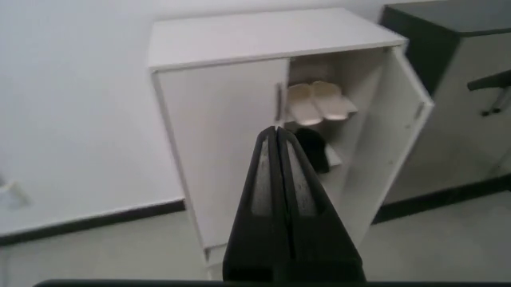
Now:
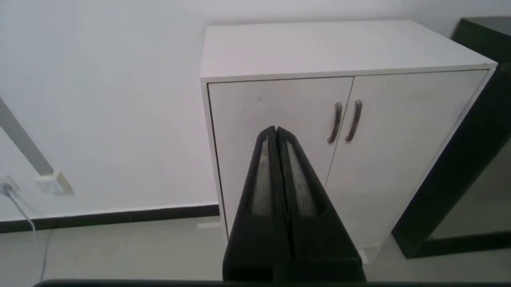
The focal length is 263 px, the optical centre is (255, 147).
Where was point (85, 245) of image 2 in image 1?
[51, 256]
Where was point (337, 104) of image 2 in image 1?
[277, 85]
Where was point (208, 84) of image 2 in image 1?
[157, 72]
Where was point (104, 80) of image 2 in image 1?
[54, 82]
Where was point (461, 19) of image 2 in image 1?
[385, 6]
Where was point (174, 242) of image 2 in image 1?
[145, 240]
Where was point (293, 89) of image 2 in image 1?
[236, 73]
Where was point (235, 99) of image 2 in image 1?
[184, 85]
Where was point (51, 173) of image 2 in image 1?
[4, 184]
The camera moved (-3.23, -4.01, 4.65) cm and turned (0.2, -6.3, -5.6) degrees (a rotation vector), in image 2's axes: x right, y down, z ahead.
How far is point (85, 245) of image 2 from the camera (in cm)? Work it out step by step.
Match in image 1: (51, 256)
Lens distortion: small
With the camera's turn undone = (51, 256) rotated by (-0.2, 6.3, 5.6) degrees = (85, 231)
Parallax in y = 231 - 245 = -14 px
Pixels from centre = 231 - 147 = 84 px
Depth = (focal length * move down - pixels from centre * move ahead) / parallax = (263 * (-4.01) - 84 * 4.65) / (-14) = (-1054.63 - 390.6) / (-14) = -1445.23 / (-14) = 103.2 cm
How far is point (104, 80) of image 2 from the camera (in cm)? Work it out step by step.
Match in image 1: (54, 82)
Lens distortion: small
With the camera's turn undone = (54, 82) rotated by (-0.2, 6.3, 5.6) degrees = (103, 71)
Parallax in y = 71 - 80 = -9 px, too small to triangulate
Depth by eye ~ 69.8 cm
